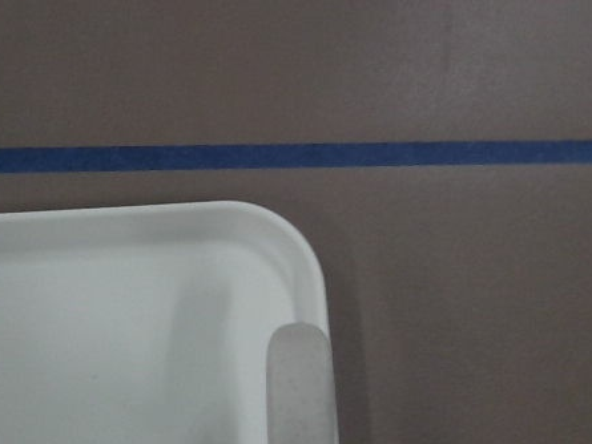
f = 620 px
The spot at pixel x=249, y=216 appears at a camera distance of 21 cm.
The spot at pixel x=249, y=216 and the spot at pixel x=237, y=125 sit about 4 cm from each other.
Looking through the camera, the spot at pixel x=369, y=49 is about 25 cm away.
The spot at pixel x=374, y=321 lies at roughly 22 cm from the camera.
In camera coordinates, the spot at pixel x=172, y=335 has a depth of 21 cm.
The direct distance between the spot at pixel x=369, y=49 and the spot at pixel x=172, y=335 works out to 14 cm.
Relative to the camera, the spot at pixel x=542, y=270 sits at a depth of 24 cm.
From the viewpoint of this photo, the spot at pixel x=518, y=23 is 27 cm away.
